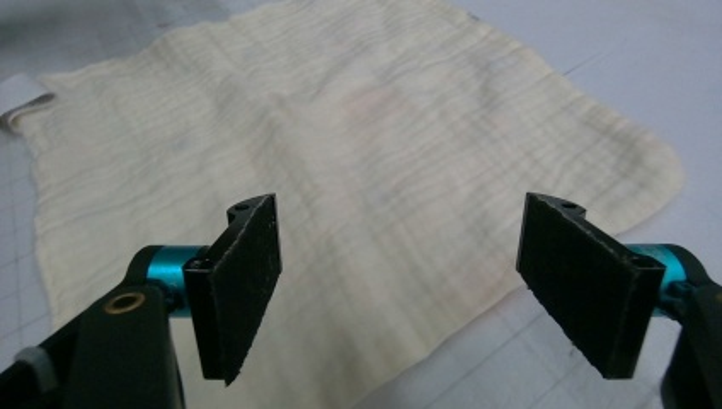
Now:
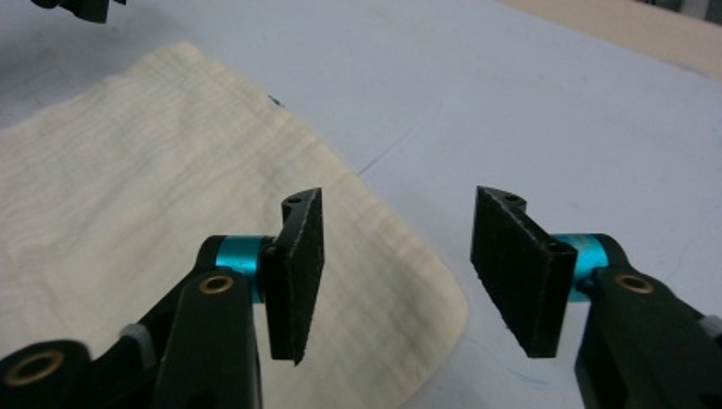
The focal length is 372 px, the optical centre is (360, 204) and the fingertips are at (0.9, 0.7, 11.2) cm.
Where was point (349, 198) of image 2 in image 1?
[559, 90]
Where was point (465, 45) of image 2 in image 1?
out of view
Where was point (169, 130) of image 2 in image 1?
[378, 29]
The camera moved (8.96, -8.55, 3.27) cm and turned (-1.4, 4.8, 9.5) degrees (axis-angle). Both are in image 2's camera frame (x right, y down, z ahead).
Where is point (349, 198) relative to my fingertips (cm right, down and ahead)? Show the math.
Same point in image 1: (559, 90)
Lens distortion: small
Without the rotation = (559, 90) rotated by (1.4, -4.8, -9.5) degrees = (501, 57)
Shift in x = 501 - 349 = 152 px
Pixels from centre = 501 - 360 = 141 px
Depth = (focal length * move right - pixels from centre * move ahead) / shift = (372 * 8.96 - 141 * 3.27) / 152 = (3333.12 - 461.07) / 152 = 2872.05 / 152 = 18.9 cm
Right of the camera = (x - centre x) * depth / focal length = (349 - 360) * 18.9 / 372 = -0.6 cm
Down from the camera = (y - centre y) * depth / focal length = (198 - 204) * 18.9 / 372 = -0.3 cm
From the fingertips = (right, down, depth) - fingertips = (-0.6, -0.3, 18.9) - (0.9, 0.7, 11.2) = (-1.5, -1.0, 7.7) cm
Would closing now pinch that exact spot? no
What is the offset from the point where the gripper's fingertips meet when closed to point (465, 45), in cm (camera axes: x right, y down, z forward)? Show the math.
Same point in image 1: out of view, so can't triangulate
Depth ≈ 24.6 cm
Right of the camera = (x - centre x) * depth / focal length = (465 - 360) * 24.6 / 372 = 6.9 cm
Down from the camera = (y - centre y) * depth / focal length = (45 - 204) * 24.6 / 372 = -10.5 cm
From the fingertips = (right, down, depth) - fingertips = (6.9, -10.5, 24.6) - (0.9, 0.7, 11.2) = (6.0, -11.2, 13.4) cm
Would closing now pinch that exact spot? no
